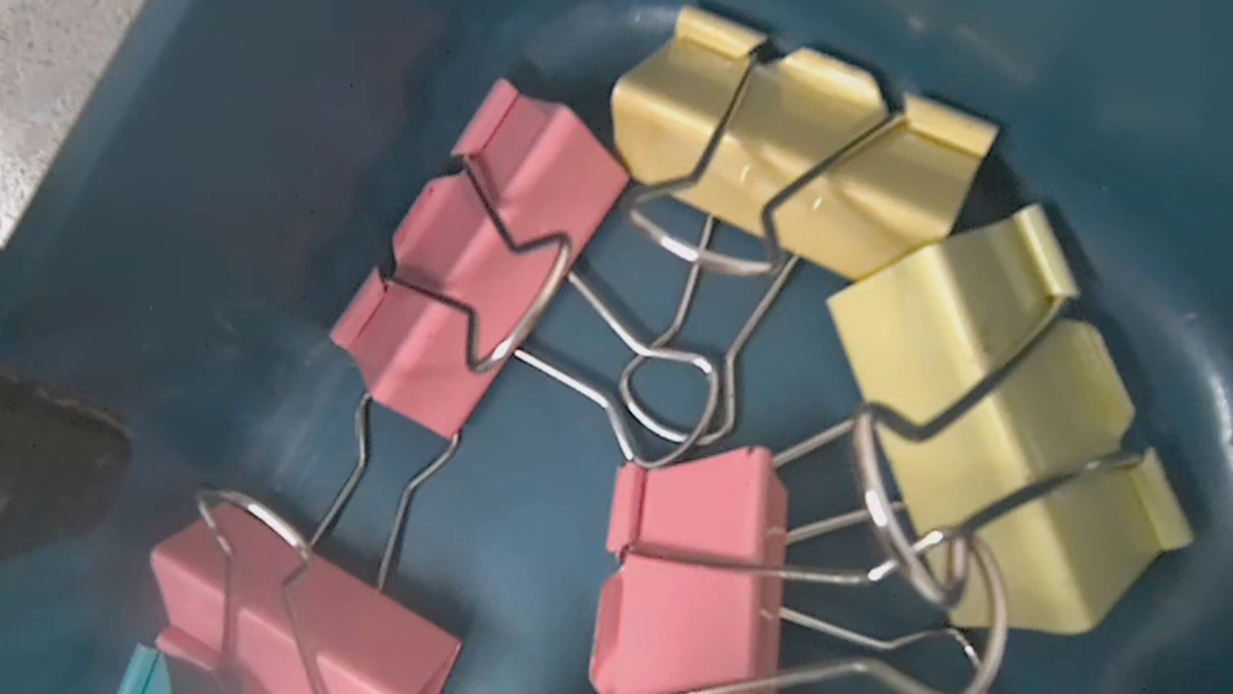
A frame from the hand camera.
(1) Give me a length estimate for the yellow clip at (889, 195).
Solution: Estimated 0.050m.
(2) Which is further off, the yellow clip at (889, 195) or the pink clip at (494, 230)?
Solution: The pink clip, I'd say.
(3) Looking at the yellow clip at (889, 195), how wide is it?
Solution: Roughly 0.026m.
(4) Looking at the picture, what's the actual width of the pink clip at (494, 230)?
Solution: I'd say 0.026m.
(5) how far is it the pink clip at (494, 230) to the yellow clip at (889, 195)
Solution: They're about 0.057m apart.
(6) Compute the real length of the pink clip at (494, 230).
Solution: That's around 0.051m.
